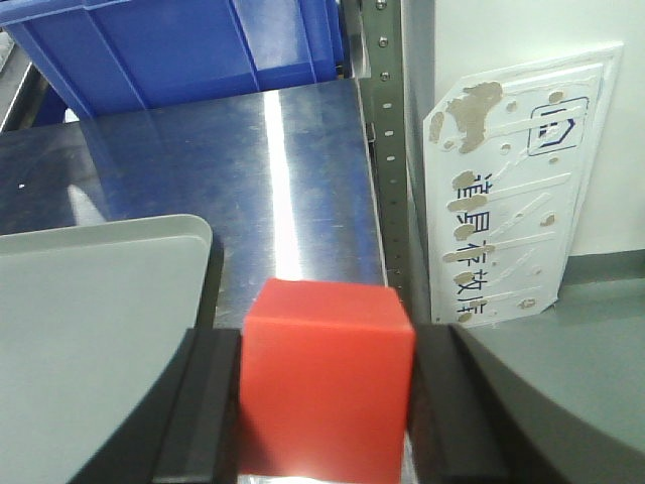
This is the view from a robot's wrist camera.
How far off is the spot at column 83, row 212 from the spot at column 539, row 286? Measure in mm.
A straight line from the spot at column 539, row 286 to the spot at column 83, row 212 would be 955 millimetres long.
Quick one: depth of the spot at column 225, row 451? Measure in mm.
From the viewpoint of this photo, the spot at column 225, row 451 is 82 millimetres away.
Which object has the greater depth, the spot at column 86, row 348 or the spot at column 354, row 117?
Measured from the camera, the farther of the spot at column 86, row 348 and the spot at column 354, row 117 is the spot at column 354, row 117.
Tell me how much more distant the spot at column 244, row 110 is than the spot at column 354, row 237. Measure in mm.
Taking the spot at column 354, row 237 as the reference, the spot at column 244, row 110 is farther away by 148 millimetres.
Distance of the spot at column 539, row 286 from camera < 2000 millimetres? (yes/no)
Yes.
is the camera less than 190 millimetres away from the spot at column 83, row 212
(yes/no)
No.
